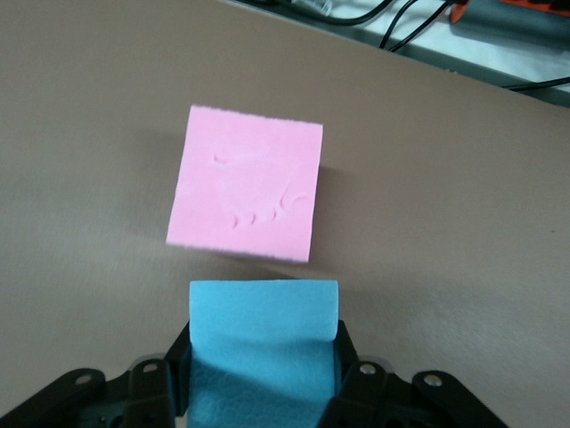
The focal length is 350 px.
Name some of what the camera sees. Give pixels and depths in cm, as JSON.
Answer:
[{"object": "pink block", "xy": [247, 185], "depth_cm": 15.3}]

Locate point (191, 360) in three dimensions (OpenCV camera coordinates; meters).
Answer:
(-0.038, 0.055, 0.133)

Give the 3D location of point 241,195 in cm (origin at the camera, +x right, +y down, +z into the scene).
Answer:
(-2.0, -1.0, 15.2)

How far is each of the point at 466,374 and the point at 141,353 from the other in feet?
0.619

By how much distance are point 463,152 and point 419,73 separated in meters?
0.061

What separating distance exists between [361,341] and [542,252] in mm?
131

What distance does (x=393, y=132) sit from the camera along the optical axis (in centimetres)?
22.3

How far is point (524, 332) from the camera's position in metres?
0.210

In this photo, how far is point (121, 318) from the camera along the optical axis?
0.633 feet

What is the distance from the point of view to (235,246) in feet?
0.485

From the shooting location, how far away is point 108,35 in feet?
0.717

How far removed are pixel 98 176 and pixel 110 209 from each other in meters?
0.022

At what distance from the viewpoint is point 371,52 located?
231 mm

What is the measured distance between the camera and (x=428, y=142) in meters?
0.224

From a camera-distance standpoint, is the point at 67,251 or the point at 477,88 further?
the point at 477,88

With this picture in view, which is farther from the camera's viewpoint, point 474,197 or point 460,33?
point 460,33

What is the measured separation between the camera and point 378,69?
229 millimetres

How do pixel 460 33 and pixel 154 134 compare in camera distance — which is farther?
pixel 460 33
